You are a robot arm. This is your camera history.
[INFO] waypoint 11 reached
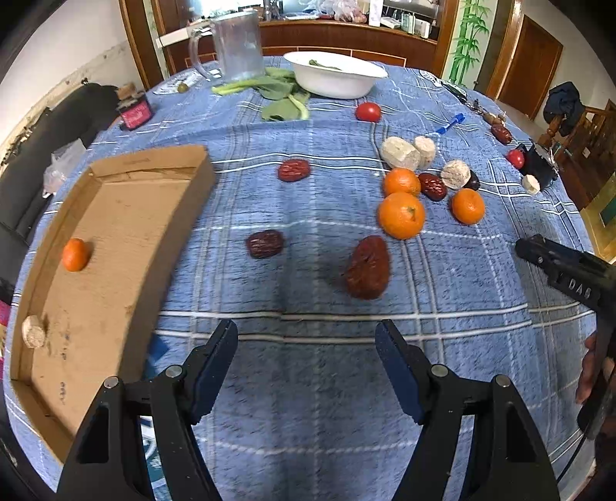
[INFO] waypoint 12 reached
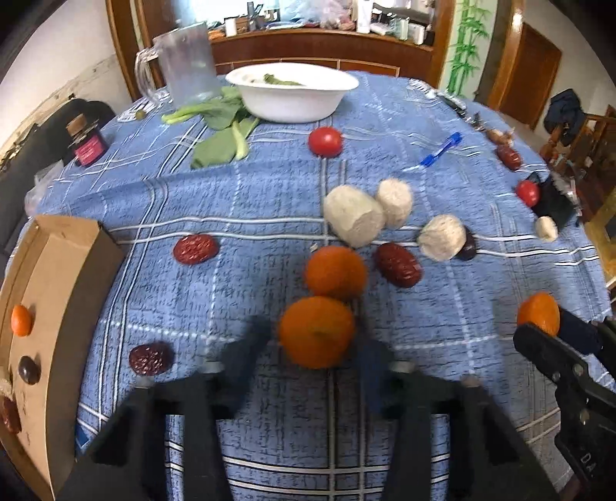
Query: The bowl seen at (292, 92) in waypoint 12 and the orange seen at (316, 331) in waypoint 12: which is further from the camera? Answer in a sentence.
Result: The bowl is the farther one.
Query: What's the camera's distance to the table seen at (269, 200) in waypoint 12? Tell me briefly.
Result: Approximately 17.4 cm.
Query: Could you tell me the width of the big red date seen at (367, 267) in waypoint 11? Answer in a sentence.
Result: I'd estimate 2.7 cm.
